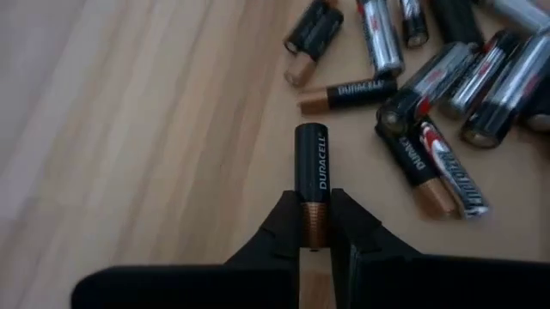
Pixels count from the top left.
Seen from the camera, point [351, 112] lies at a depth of 0.127m.
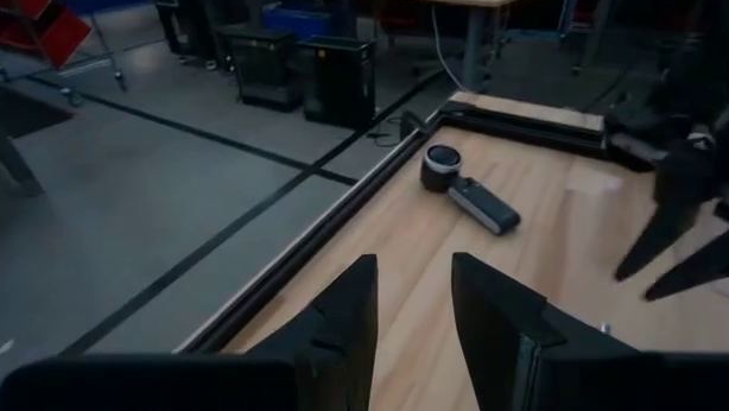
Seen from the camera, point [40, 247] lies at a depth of 1.755m.
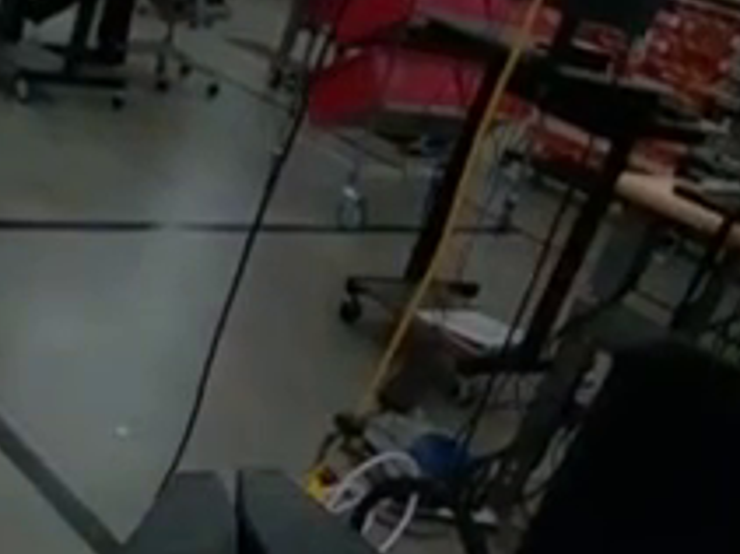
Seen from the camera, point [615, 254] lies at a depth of 2.891m.
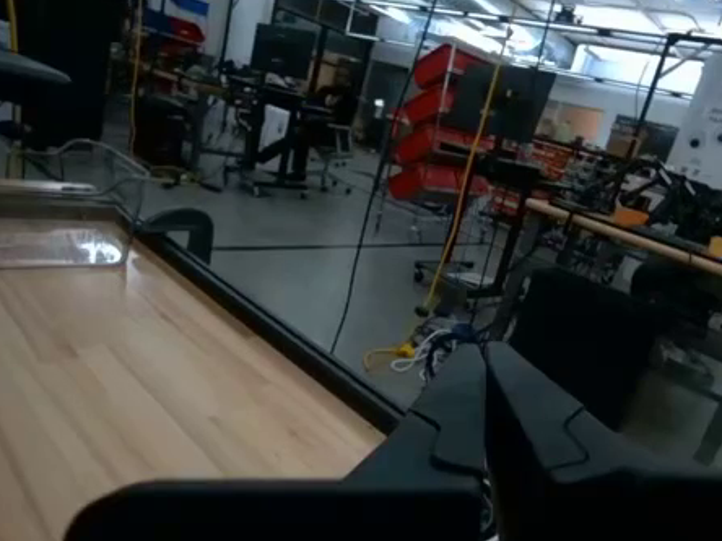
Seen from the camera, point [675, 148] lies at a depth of 3.908m.
